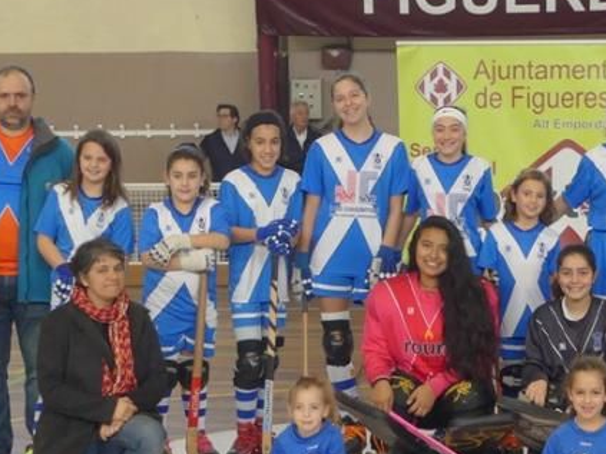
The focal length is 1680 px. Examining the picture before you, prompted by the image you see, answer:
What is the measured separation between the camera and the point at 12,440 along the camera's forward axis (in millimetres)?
7086

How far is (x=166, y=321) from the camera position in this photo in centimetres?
683

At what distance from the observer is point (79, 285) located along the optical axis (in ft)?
20.4

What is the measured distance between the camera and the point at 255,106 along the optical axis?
1449 cm

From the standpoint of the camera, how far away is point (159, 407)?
6428mm

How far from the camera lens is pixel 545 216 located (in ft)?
22.5

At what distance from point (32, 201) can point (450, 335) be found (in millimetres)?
1731

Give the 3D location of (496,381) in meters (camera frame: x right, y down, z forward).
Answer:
(0.77, 0.61, 6.64)

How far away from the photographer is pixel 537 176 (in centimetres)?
676

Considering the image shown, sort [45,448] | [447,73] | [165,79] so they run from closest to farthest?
[45,448] → [447,73] → [165,79]

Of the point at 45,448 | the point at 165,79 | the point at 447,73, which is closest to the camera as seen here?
the point at 45,448

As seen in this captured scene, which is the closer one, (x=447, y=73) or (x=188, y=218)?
(x=188, y=218)

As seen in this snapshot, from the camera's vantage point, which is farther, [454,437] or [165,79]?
[165,79]

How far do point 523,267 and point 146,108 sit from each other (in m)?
8.18

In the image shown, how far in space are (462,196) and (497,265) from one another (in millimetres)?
365

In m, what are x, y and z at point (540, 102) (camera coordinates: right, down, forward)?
(1.57, -0.83, 11.11)

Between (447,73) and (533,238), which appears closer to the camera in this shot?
(533,238)

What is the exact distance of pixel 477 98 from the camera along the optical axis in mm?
11308

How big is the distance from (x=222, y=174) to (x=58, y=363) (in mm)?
7349

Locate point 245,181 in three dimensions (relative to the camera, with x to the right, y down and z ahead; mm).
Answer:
(-234, -188, 6958)

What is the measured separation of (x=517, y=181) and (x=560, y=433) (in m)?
1.50

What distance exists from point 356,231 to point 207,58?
25.1ft

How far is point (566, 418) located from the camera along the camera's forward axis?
19.8 feet
